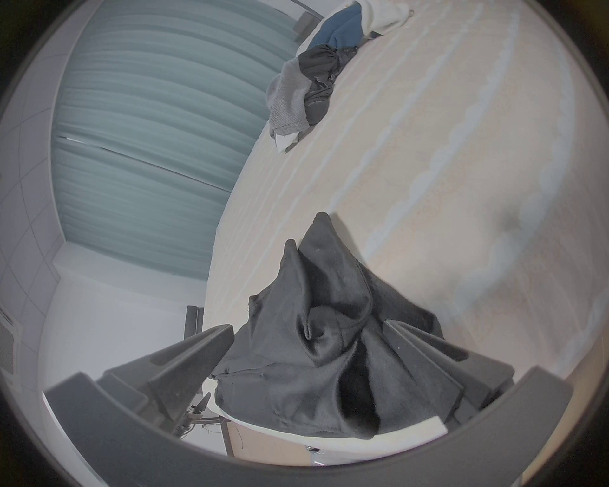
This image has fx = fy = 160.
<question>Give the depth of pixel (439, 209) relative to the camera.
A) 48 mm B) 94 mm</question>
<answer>B)</answer>
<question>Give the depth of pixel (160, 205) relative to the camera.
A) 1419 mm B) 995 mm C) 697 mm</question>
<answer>A)</answer>
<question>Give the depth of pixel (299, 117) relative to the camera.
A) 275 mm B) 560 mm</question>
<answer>A)</answer>
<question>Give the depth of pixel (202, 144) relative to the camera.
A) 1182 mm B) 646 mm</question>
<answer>A)</answer>
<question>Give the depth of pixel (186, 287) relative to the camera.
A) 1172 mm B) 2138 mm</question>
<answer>B)</answer>
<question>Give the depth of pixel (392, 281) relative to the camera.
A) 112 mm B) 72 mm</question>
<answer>A)</answer>
